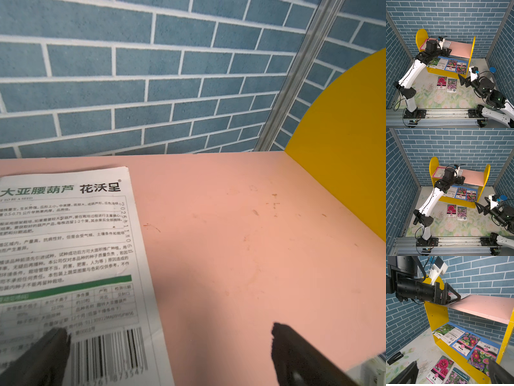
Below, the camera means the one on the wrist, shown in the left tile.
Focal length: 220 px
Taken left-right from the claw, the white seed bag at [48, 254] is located 73 millimeters to the left.
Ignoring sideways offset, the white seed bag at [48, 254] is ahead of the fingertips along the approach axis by 43 millimeters.
